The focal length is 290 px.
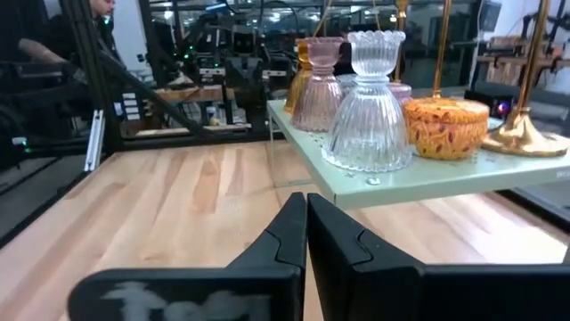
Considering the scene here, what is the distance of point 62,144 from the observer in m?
0.709

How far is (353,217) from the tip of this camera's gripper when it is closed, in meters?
0.314

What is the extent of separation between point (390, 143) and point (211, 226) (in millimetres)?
286

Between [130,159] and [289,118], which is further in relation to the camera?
[130,159]

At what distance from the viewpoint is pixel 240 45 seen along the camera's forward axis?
584 millimetres

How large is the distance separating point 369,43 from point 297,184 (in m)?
0.332

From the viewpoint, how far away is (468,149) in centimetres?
21.2

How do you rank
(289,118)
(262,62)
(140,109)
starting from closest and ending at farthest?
(289,118) < (262,62) < (140,109)

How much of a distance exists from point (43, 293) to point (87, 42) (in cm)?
53.7

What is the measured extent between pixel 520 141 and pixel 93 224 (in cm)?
51.5

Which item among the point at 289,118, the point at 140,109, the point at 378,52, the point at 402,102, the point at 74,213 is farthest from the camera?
the point at 140,109

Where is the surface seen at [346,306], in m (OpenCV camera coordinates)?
(0.014, 0.033, 0.065)

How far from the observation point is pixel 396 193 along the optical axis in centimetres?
18.2

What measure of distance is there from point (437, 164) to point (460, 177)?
0.021m

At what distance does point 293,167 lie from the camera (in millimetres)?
575

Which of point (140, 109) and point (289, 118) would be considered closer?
point (289, 118)

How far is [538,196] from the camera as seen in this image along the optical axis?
409 mm

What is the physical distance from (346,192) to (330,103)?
14.0 cm

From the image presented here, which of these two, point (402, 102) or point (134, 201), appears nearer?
point (402, 102)

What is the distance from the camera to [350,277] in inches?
2.43

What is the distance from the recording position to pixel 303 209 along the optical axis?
0.294 ft

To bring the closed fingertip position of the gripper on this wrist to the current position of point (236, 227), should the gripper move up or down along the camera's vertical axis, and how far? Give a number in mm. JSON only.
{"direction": "down", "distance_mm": 73}

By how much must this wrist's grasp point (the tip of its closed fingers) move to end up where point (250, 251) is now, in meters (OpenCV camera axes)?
(-0.018, 0.002, -0.044)

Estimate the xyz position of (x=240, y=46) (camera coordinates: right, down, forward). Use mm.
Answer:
(-87, -230, 585)

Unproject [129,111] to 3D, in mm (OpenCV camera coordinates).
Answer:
(-376, -119, 704)

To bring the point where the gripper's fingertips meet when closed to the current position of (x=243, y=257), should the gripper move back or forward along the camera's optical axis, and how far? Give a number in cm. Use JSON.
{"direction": "back", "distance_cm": 4.7}

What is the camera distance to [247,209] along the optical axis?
0.439m
